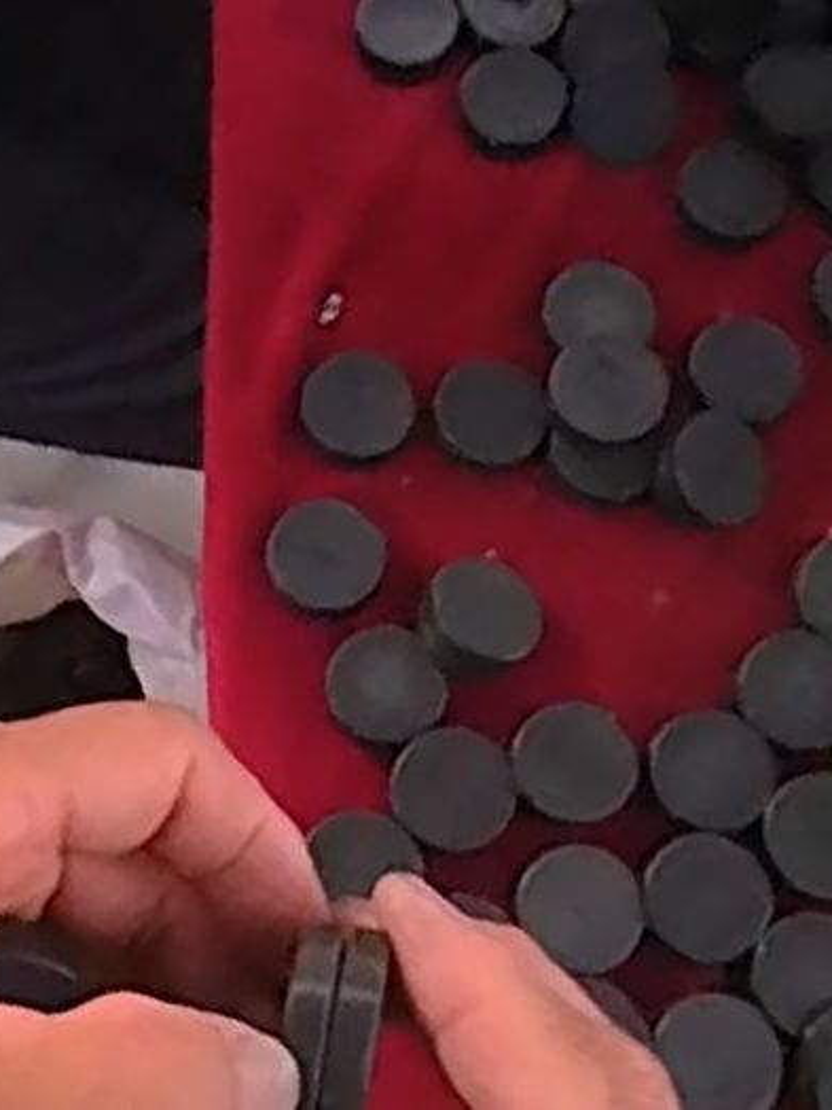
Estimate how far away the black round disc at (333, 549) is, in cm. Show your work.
Edge pixels: (264, 556), (388, 556)
Physical span ≈ 3.5 cm
Span in the image = 388 - 264 = 124 px
Focal length ≈ 1620 px
Depth = focal length · physical span / span in the image = 1620 · 3.5 / 124 = 45.7 cm
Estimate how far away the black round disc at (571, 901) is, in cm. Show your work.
Edge pixels: (513, 908), (642, 908)
Physical span ≈ 3.4 cm
Span in the image = 642 - 513 = 129 px
Depth = focal length · physical span / span in the image = 1620 · 3.4 / 129 = 42.7 cm
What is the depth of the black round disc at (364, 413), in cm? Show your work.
Edge pixels: (298, 406), (416, 406)
Physical span ≈ 3.5 cm
Span in the image = 416 - 298 = 118 px
Depth = focal length · physical span / span in the image = 1620 · 3.5 / 118 = 48.1 cm
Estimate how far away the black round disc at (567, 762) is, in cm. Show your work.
Edge pixels: (510, 760), (639, 760)
Physical span ≈ 3.5 cm
Span in the image = 639 - 510 = 129 px
Depth = focal length · physical span / span in the image = 1620 · 3.5 / 129 = 44.0 cm
